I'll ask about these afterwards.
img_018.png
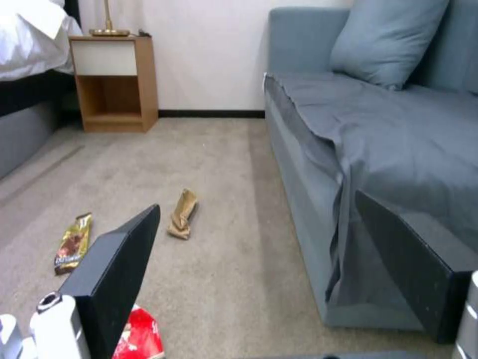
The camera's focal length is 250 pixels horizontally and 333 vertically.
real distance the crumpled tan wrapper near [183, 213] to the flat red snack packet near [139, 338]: 37.2 centimeters.
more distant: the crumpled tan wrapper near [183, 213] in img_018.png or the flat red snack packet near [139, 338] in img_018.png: The crumpled tan wrapper.
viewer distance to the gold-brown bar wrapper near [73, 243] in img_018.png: 71.8 centimeters.
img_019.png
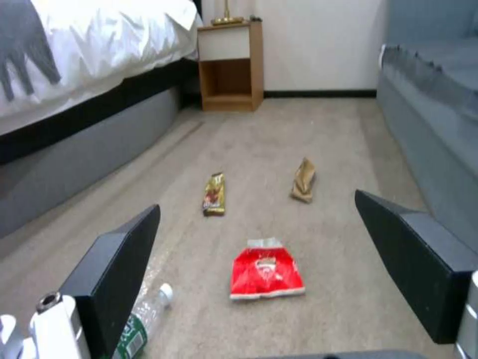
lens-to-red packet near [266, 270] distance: 55.2 centimeters.
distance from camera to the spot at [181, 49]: 150.5 centimeters.
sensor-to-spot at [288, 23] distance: 176.4 centimeters.
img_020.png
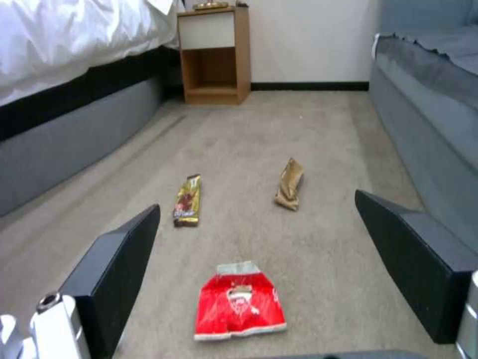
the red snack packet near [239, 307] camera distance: 44.4 centimeters.
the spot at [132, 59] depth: 125.6 centimeters.
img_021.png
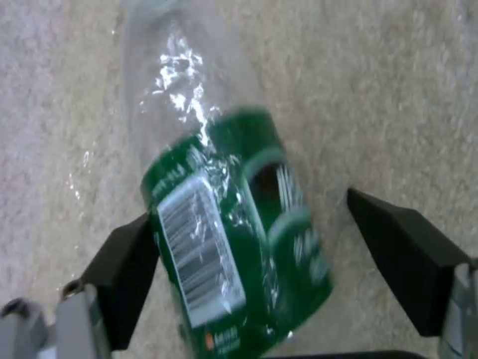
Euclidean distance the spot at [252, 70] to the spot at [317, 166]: 4.8 centimeters.
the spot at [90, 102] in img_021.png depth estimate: 14.3 centimeters.
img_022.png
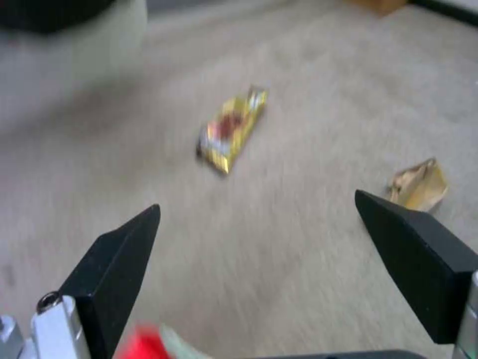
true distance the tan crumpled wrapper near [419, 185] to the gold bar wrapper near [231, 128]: 33.2 centimeters.
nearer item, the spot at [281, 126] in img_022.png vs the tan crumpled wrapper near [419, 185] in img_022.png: The tan crumpled wrapper near [419, 185] in img_022.png.
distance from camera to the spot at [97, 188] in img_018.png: 101.1 centimeters.
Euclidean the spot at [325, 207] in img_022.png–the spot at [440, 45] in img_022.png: 90.2 centimeters.
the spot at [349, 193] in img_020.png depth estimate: 76.3 centimeters.
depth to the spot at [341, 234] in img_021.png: 11.6 centimeters.
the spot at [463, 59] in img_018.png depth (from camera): 90.7 centimeters.
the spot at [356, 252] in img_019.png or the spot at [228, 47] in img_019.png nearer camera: The spot at [356, 252] in img_019.png.
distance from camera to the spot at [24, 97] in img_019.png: 72.2 centimeters.
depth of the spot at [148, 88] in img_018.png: 164.0 centimeters.
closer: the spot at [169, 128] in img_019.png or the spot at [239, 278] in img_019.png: The spot at [239, 278] in img_019.png.
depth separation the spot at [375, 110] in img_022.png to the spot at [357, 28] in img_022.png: 34.1 centimeters.
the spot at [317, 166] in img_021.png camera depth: 11.7 centimeters.
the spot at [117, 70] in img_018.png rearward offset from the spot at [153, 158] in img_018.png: 19.6 centimeters.
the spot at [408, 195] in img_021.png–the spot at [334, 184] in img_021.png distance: 3.2 centimeters.
